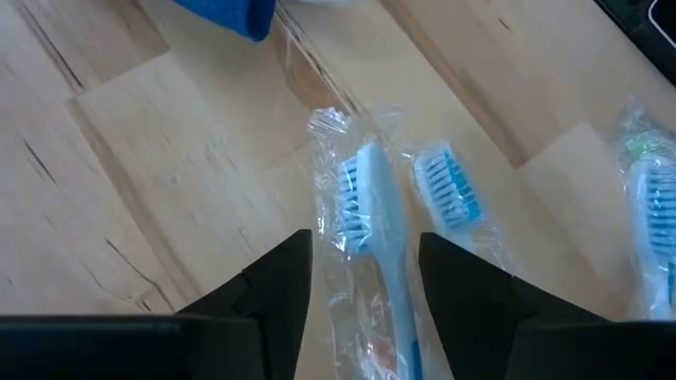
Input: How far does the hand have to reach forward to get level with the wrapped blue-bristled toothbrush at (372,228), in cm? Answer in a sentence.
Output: Ignoring sideways offset, the wrapped blue-bristled toothbrush at (372,228) is ahead of the fingertips along the tool axis by 1.1 cm.
